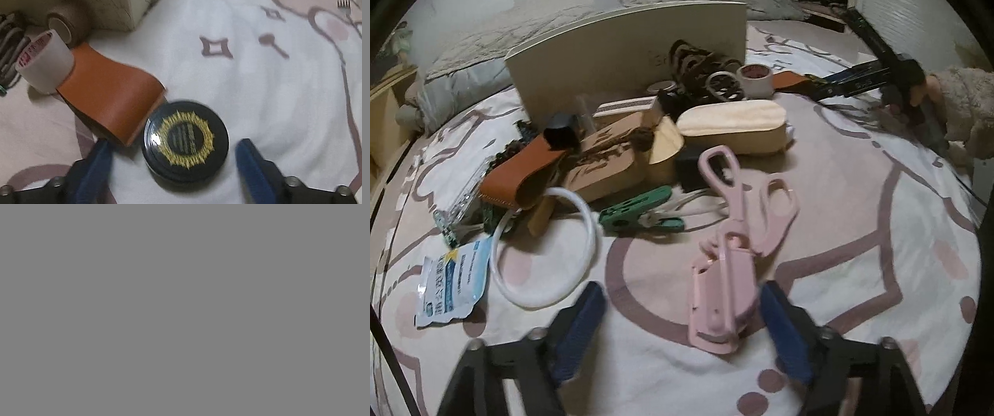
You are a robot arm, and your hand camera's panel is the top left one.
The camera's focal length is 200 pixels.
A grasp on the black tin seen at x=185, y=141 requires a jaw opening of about 46 millimetres.
